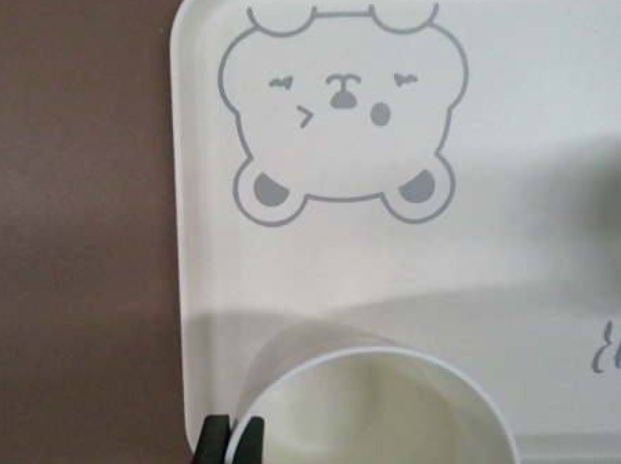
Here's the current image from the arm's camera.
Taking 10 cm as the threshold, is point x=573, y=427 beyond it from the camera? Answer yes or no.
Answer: yes
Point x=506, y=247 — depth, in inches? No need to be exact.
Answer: Close to 9 in.
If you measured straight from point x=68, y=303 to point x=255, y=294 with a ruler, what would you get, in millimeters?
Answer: They're about 84 mm apart.
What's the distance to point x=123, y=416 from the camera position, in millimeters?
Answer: About 234 mm from the camera.
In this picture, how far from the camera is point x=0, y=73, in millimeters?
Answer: 223 mm or so.
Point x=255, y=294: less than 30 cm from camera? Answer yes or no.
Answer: yes
